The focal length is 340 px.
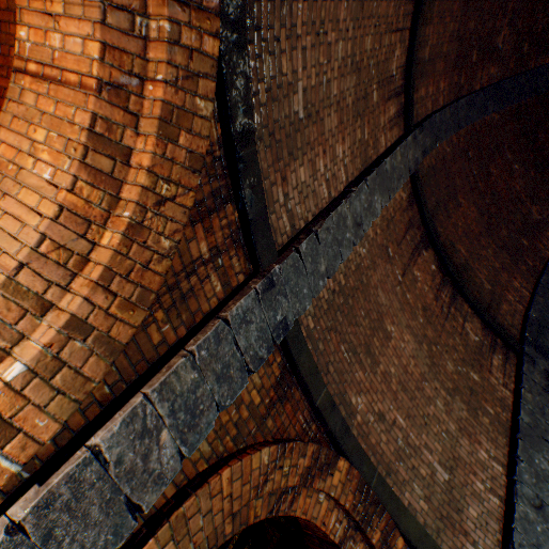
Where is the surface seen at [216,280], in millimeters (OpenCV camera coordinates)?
(-471, 44, 2762)

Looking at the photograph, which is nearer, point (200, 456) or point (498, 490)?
point (200, 456)

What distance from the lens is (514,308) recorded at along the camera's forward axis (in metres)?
8.54

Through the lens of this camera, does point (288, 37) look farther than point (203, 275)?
Yes

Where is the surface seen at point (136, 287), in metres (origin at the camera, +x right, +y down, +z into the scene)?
(-0.81, 0.08, 1.99)

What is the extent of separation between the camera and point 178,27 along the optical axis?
5.89ft

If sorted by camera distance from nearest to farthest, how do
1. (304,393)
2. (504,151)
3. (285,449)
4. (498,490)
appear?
(285,449), (304,393), (498,490), (504,151)

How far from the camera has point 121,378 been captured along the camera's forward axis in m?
2.17

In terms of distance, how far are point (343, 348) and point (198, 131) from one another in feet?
10.9

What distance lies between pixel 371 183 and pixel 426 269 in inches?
118

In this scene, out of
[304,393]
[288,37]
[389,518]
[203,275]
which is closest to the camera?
[203,275]

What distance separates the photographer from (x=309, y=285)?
359cm

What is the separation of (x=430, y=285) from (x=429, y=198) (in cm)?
209

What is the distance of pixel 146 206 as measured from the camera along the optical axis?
1.95 meters

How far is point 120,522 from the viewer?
2041 mm

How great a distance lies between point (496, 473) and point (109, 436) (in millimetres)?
6366

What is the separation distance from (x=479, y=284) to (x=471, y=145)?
3560 mm

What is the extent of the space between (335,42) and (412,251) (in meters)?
4.19

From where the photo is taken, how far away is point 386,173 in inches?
206

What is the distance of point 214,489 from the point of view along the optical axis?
267cm

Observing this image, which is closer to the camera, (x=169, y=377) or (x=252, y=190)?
(x=169, y=377)

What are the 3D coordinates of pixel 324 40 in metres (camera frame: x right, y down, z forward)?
(0.50, -2.35, 3.34)

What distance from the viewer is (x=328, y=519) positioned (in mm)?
3826
